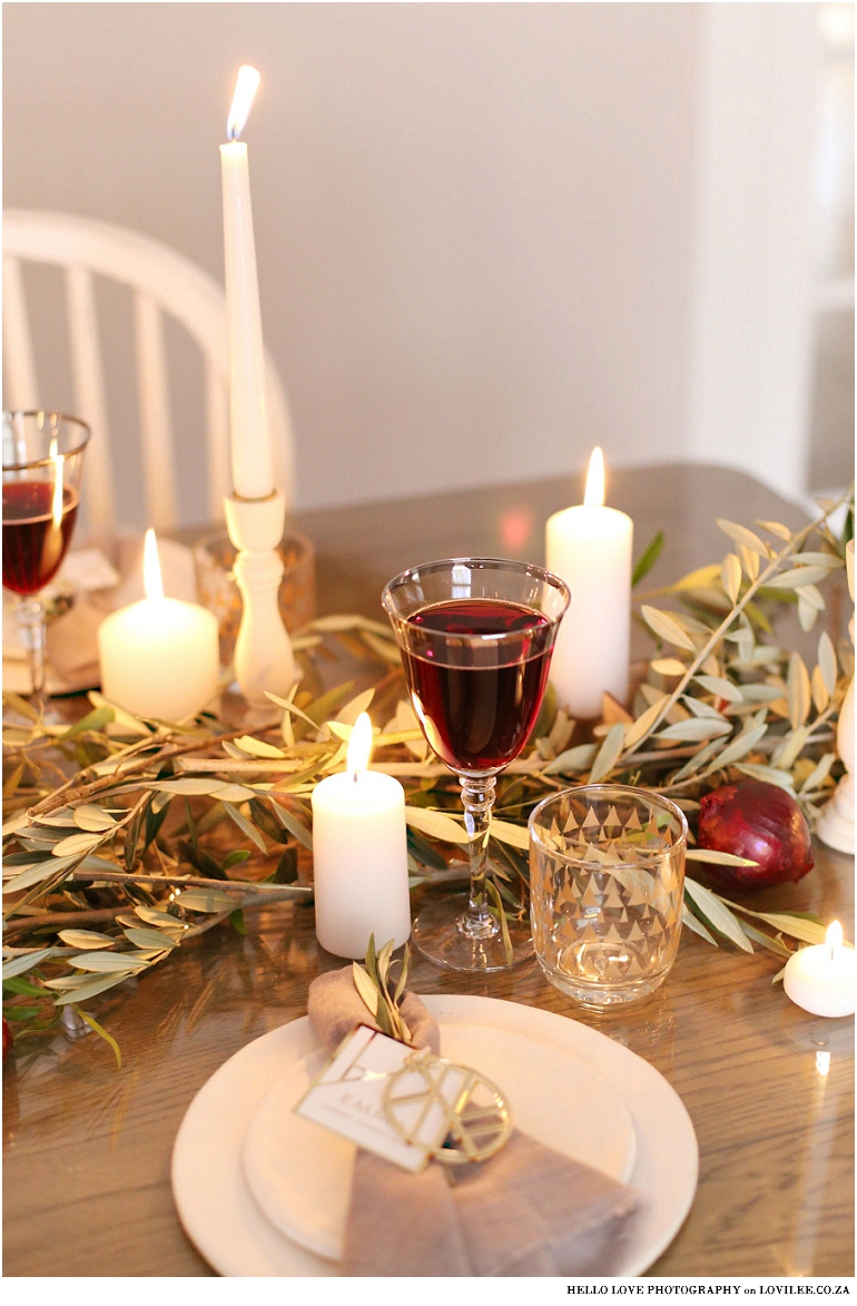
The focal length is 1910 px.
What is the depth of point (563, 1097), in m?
0.84
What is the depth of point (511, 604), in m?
0.96
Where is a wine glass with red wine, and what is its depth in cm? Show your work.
Position in the image: (475, 715)
Opposite edges: (472, 969), (475, 558)
Size in the image = √((475 − 472)² + (969 − 558)²) = 411 px
True size ≈ 20.2 cm
Distance = focal length × true size / size in the image = 1910 × 20.2 / 411 = 93.9 cm
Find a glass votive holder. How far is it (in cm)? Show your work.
Position in the image: (608, 890)
Opposite edges: (602, 1010), (608, 785)
Size in the image = √((608 − 602)² + (1010 − 785)²) = 225 px
True size ≈ 10.7 cm
Distance = focal length × true size / size in the image = 1910 × 10.7 / 225 = 90.8 cm
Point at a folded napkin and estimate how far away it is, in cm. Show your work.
Position in the image: (472, 1197)
Opposite edges: (307, 1005), (613, 1273)
Size in the image = √((613 − 307)² + (1273 − 1005)²) = 407 px
True size ≈ 16.3 cm
Distance = focal length × true size / size in the image = 1910 × 16.3 / 407 = 76.5 cm
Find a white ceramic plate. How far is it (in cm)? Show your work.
Position in the image: (294, 1042)
Opposite edges: (173, 1160), (686, 1112)
Size in the image = √((686 − 173)² + (1160 − 1112)²) = 515 px
True size ≈ 22.1 cm
Distance = focal length × true size / size in the image = 1910 × 22.1 / 515 = 82.0 cm
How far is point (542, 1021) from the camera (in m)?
0.89
